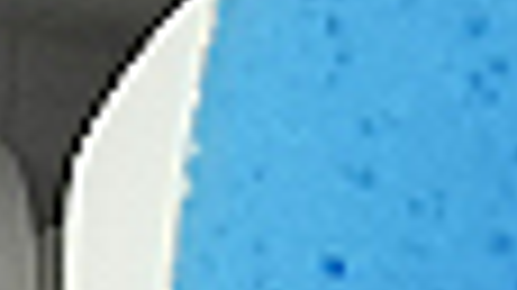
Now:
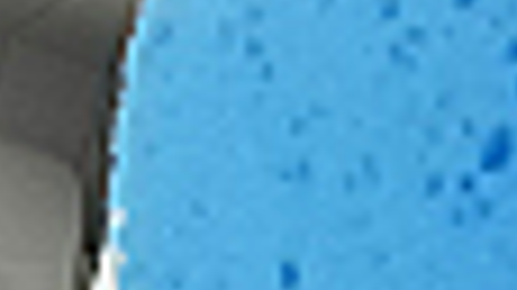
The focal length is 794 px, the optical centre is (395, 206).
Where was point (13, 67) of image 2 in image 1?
out of view
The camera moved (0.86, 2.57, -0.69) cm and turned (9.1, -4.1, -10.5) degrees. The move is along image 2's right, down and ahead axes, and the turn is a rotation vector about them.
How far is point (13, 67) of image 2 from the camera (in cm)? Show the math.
In image 1: out of view, so can't triangulate
Depth ~ 60.2 cm
